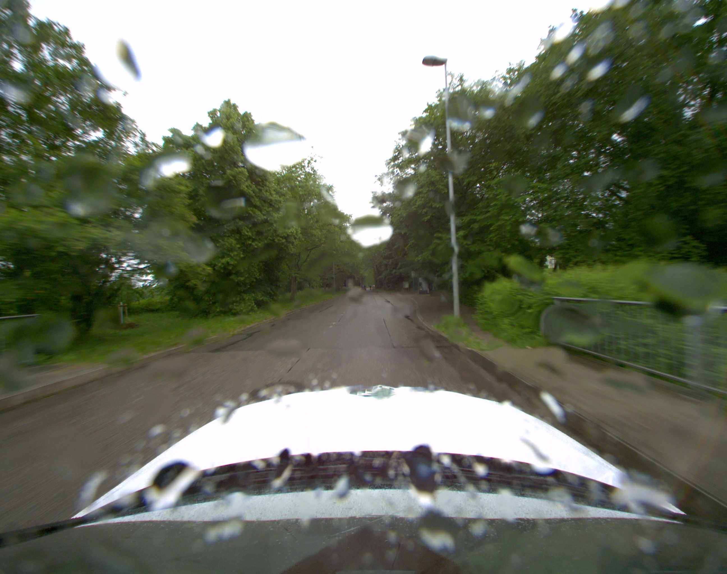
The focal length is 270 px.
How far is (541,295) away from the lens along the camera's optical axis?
237 inches

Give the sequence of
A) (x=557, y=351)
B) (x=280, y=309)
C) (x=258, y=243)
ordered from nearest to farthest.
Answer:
1. (x=557, y=351)
2. (x=258, y=243)
3. (x=280, y=309)

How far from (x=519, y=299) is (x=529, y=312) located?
1.20 ft

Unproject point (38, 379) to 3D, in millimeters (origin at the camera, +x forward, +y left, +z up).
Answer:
(4848, 5892, -1660)

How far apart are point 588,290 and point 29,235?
37.0 feet

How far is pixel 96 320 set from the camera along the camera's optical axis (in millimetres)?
8460

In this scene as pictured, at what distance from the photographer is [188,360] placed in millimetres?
6356

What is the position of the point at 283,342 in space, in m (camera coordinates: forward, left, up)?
(8.06, 2.51, -1.66)

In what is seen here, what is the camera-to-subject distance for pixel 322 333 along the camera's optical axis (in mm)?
9074

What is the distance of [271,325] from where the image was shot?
38.8ft

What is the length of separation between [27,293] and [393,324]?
9.90 m

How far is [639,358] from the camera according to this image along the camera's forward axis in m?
3.69

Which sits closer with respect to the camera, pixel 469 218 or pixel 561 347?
pixel 561 347

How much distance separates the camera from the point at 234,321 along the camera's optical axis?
40.3ft

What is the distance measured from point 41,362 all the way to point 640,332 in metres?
10.9

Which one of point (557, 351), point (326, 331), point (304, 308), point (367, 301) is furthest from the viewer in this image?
point (367, 301)

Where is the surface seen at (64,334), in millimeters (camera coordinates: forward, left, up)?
(6157, 6882, -1102)

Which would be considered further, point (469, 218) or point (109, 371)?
point (469, 218)

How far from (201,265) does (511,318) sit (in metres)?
9.56

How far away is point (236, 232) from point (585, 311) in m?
16.5

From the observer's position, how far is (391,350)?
256 inches

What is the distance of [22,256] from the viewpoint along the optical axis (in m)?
5.95

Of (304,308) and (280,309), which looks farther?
(304,308)
